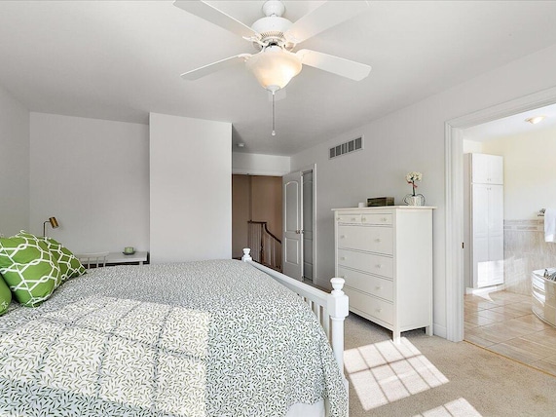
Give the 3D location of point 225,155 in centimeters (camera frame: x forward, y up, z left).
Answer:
(388, 73, 73)

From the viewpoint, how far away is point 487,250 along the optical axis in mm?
4623

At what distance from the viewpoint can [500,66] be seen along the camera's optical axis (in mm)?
2478

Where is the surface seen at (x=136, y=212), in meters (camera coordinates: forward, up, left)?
(4.07, -0.06, 2.06)

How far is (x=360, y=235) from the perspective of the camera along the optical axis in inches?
130

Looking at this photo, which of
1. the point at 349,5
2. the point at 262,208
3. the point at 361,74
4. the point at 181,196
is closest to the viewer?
the point at 349,5

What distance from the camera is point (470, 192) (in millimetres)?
4558

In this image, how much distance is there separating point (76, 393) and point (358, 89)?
3.09 metres

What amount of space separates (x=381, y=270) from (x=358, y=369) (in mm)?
1046

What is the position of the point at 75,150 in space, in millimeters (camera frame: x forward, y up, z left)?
(3786, 786, 2751)

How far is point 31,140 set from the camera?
3571 millimetres

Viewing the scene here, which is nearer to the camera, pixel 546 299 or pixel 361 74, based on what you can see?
pixel 361 74

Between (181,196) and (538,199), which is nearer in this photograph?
(181,196)

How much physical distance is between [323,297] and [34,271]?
1585mm

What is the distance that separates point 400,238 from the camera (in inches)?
113

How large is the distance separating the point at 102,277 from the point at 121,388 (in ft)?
3.55

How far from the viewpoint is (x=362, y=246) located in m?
3.27

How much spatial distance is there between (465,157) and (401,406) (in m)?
4.03

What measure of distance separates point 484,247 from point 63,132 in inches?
254

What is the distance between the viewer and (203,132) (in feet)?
12.4

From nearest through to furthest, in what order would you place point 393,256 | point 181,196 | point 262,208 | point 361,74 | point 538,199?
point 361,74 < point 393,256 < point 181,196 < point 538,199 < point 262,208

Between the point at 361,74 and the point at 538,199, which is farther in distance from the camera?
the point at 538,199

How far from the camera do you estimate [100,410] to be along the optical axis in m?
1.16
